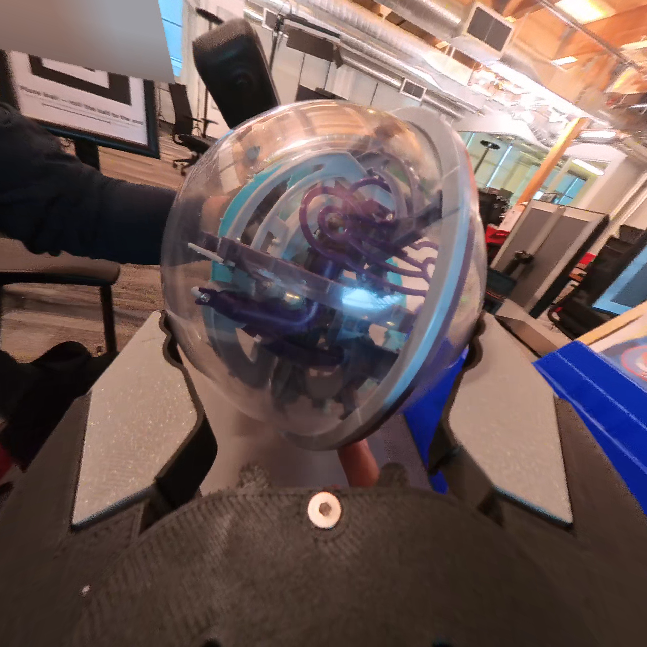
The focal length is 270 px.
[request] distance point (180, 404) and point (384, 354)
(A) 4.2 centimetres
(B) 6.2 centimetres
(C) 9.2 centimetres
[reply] B
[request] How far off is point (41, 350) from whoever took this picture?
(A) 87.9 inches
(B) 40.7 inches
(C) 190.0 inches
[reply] B
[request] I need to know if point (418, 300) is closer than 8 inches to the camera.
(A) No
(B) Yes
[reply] B
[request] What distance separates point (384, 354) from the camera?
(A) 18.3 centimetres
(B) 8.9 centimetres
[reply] B
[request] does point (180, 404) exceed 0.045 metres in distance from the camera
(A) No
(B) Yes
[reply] B
